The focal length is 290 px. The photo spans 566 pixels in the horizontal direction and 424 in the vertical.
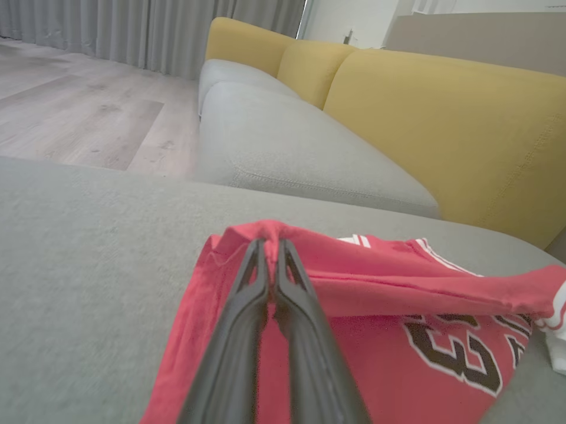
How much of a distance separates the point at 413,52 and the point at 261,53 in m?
1.44

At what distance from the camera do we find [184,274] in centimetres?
20.6

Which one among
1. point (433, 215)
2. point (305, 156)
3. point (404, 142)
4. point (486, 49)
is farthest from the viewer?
point (486, 49)

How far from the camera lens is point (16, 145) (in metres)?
1.01

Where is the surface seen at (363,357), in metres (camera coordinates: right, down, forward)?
(0.048, 0.086, 0.167)

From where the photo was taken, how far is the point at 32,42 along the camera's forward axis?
2737mm

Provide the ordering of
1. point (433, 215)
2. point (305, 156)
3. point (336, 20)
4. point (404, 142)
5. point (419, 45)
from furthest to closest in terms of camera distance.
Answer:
point (336, 20)
point (419, 45)
point (404, 142)
point (433, 215)
point (305, 156)

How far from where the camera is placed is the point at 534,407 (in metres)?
0.20

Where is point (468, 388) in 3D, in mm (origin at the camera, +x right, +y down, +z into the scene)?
(115, 110, 174)

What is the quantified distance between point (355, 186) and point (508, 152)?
0.35m

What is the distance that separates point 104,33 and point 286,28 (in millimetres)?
1901

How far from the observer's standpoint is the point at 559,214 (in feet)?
2.30

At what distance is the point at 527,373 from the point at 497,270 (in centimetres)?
17.2

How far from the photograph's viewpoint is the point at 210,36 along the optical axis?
2457 millimetres

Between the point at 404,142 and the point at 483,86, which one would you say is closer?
the point at 483,86

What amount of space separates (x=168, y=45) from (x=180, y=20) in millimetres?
266

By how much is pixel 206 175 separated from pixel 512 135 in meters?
0.68

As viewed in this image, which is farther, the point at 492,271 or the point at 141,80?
the point at 141,80

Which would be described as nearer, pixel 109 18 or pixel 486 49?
pixel 486 49

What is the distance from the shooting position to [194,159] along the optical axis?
137.1 cm

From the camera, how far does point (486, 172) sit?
2.230ft

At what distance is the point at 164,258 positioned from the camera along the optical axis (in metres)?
0.21

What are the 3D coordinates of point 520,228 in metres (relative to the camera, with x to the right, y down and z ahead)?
(0.565, 0.040, 0.694)
